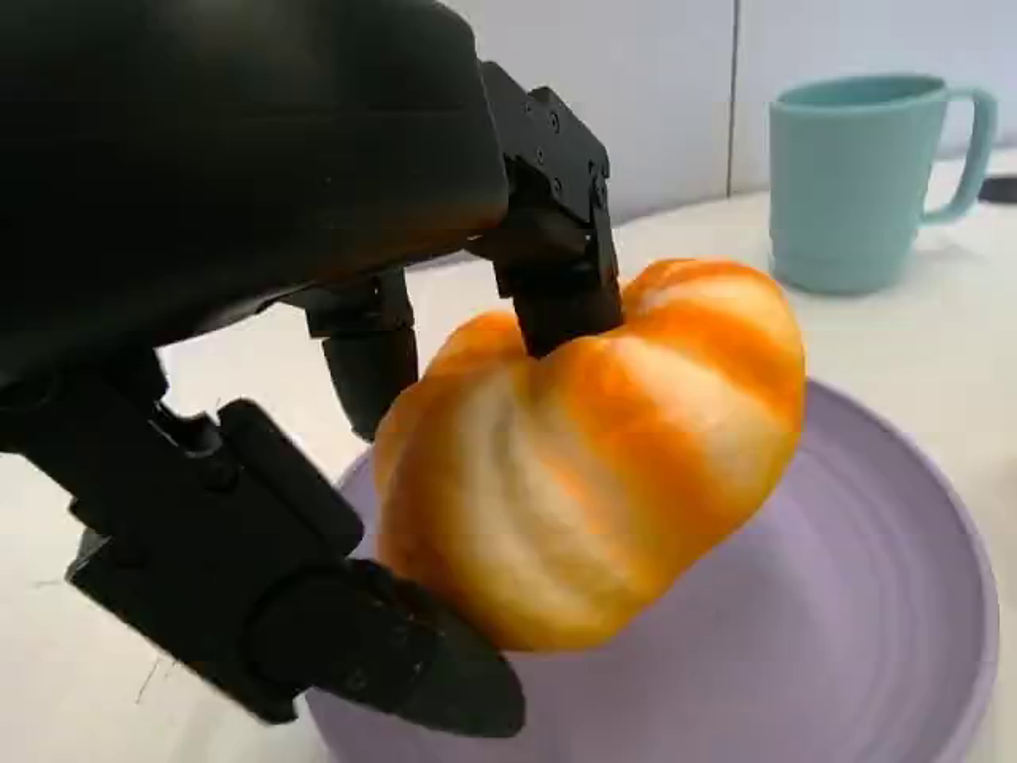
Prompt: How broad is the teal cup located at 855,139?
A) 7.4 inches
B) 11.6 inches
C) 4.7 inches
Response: C)

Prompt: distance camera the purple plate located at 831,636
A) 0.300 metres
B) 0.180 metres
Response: B)

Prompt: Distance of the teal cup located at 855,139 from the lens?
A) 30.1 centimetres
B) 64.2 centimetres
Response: A)

